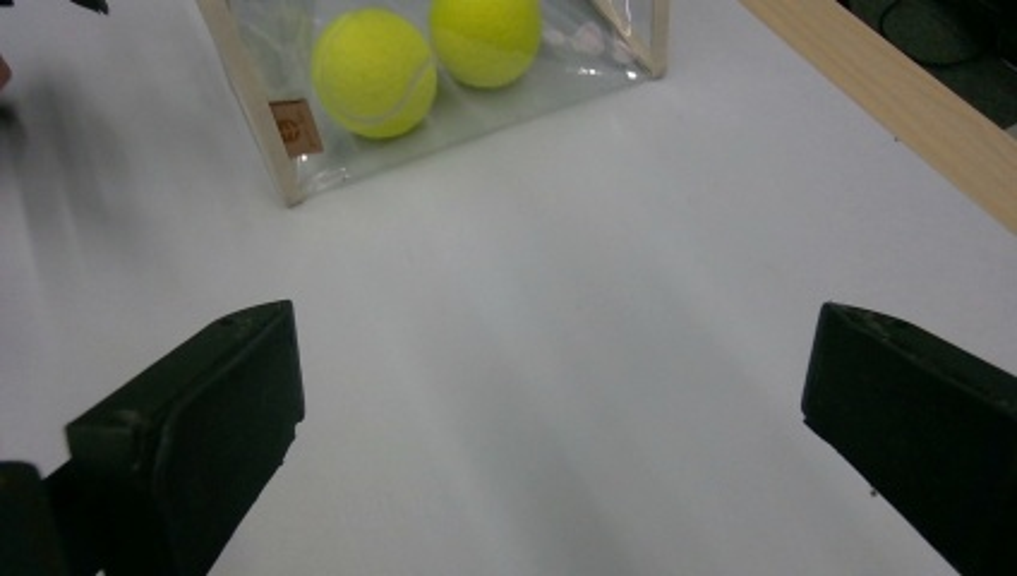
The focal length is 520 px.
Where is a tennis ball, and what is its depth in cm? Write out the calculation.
Pixel: (372, 58)
Endpoints: (313, 73), (435, 73)
Span in the image = 435 - 313 = 122 px
Actual span ≈ 6.5 cm
Distance = focal length · actual span / span in the image = 520 · 6.5 / 122 = 27.7 cm
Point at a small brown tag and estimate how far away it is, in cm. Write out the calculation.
Pixel: (293, 121)
Endpoints: (288, 102), (306, 152)
Span in the image = √((306 - 288)² + (152 - 102)²) = 53 px
Actual span ≈ 2.6 cm
Distance = focal length · actual span / span in the image = 520 · 2.6 / 53 = 25.5 cm
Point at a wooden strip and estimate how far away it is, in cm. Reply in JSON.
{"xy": [922, 114], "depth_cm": 35.6}
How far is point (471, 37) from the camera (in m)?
0.278
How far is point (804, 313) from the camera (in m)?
0.263
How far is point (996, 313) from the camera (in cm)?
26.6
